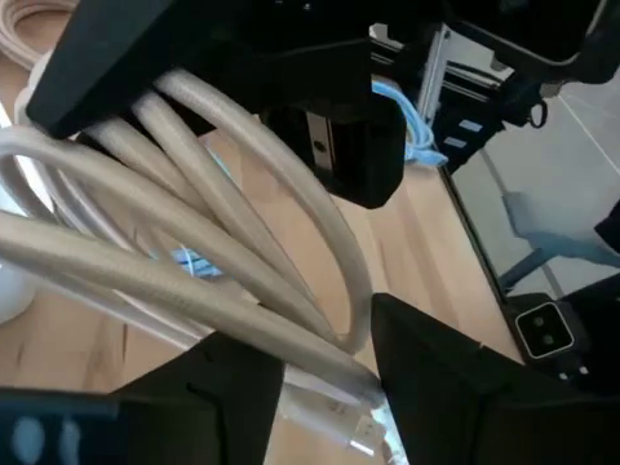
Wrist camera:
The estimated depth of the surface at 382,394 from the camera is 3.8 inches.
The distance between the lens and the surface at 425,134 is 22.3 inches.
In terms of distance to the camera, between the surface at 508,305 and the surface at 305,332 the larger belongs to the surface at 508,305.
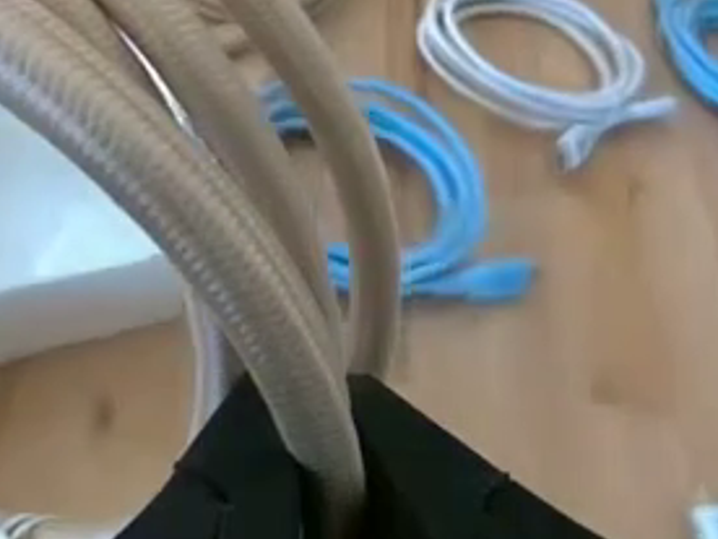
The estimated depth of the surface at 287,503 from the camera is 2.8 inches.
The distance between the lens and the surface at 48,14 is 2.7 inches.
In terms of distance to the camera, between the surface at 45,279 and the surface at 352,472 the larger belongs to the surface at 45,279.
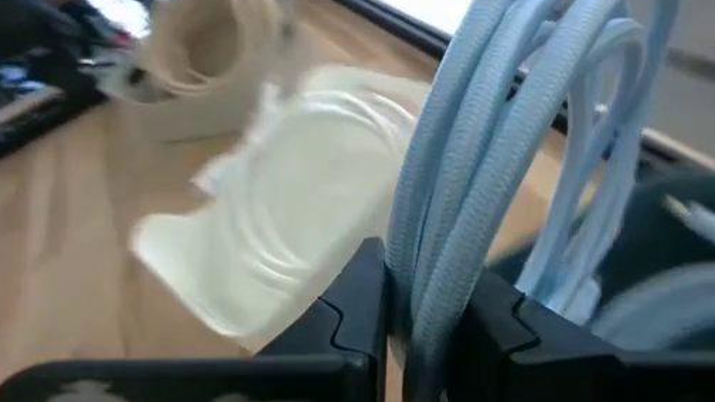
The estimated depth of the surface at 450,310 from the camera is 3.1 inches.
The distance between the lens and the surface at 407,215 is 3.4 inches.
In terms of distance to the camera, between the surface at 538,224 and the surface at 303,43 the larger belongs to the surface at 303,43.
